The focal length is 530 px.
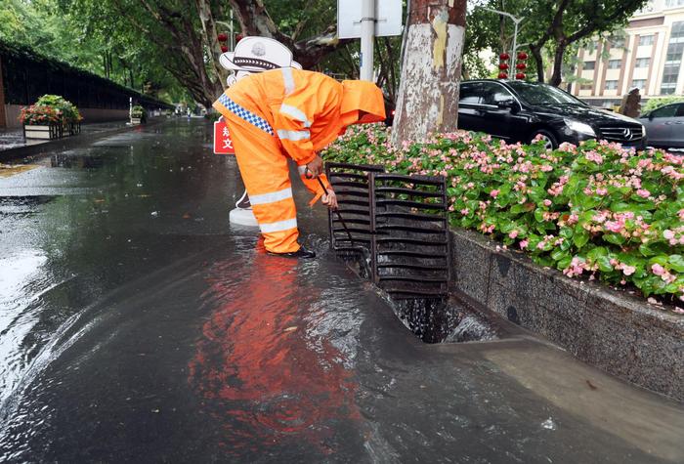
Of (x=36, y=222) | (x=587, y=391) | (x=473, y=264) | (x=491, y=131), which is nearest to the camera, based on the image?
(x=587, y=391)

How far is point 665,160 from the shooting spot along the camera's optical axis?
3311mm

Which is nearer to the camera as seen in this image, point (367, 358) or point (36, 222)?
point (367, 358)

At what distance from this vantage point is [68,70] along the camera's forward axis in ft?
79.9

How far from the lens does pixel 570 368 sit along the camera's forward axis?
269cm

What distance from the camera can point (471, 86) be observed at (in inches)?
432

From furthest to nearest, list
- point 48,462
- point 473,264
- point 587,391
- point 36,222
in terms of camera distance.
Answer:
point 36,222 > point 473,264 > point 587,391 > point 48,462

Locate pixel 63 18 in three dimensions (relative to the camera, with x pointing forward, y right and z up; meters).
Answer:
(34.12, -18.00, 13.81)

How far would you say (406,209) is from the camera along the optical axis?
14.9 ft

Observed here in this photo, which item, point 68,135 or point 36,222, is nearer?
point 36,222

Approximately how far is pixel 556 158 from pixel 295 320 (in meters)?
2.26

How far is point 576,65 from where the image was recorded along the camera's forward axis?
6750 cm

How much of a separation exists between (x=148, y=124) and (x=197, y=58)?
1152 centimetres

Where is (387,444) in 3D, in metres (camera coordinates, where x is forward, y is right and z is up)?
(1.94, 0.17, -0.78)

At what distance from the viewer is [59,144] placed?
13898mm

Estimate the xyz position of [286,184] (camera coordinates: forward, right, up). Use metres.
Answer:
(4.26, -0.44, 0.39)

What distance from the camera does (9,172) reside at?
358 inches

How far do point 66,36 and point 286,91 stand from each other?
40.2 m

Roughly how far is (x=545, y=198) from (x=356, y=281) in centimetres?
140

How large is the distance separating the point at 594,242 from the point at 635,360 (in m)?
0.73

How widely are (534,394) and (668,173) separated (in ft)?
5.37

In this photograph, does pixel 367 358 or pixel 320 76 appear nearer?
pixel 367 358

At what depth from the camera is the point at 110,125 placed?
25.8m
